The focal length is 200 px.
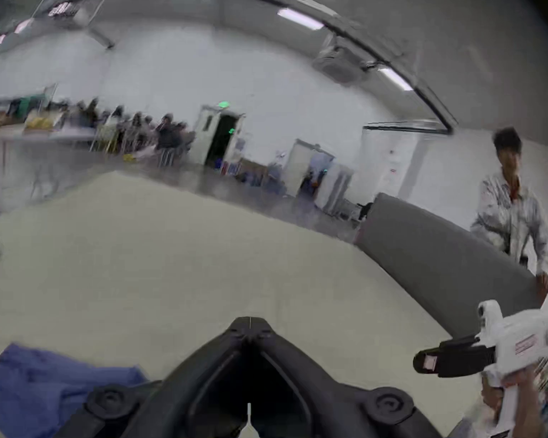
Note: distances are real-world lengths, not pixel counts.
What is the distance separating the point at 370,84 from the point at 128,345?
908.6cm

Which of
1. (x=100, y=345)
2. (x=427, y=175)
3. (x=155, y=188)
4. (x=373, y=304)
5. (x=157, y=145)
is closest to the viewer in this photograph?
(x=100, y=345)

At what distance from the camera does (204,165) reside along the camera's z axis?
272.35 inches

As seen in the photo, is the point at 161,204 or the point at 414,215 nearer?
the point at 161,204

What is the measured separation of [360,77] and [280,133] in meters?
3.940

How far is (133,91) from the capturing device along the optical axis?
5138 mm

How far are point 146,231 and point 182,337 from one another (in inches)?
17.04

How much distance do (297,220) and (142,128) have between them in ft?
14.276

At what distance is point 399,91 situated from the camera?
5.671 metres

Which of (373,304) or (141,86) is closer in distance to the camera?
(373,304)

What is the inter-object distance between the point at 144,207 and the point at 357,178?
28.161ft

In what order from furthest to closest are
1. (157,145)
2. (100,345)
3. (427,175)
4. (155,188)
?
(427,175), (157,145), (155,188), (100,345)

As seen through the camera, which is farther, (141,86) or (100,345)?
(141,86)

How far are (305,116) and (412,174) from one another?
4835 mm

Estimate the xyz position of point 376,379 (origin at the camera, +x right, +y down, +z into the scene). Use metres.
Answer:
(0.265, 0.383, 0.352)

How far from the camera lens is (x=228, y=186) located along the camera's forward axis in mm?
4934

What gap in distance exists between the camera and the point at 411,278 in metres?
1.028

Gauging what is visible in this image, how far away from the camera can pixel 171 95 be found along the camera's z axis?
561.8cm

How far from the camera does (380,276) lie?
3.599 feet

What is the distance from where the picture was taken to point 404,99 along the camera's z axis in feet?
19.679

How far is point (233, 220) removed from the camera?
104.5 centimetres

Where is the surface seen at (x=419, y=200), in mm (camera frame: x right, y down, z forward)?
(5790, -830, 6758)

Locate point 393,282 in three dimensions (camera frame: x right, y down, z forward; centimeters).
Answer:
(75.3, 37.9, 108.7)
